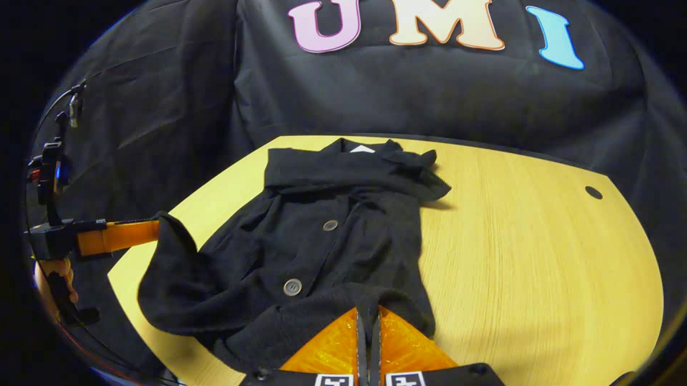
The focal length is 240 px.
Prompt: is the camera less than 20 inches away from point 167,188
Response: no

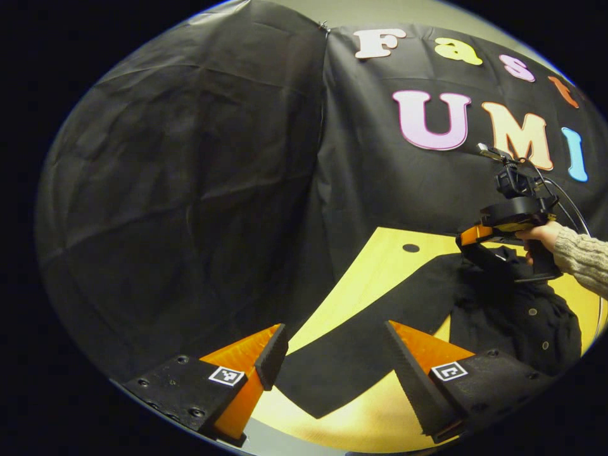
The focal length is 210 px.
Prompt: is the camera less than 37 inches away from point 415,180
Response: yes

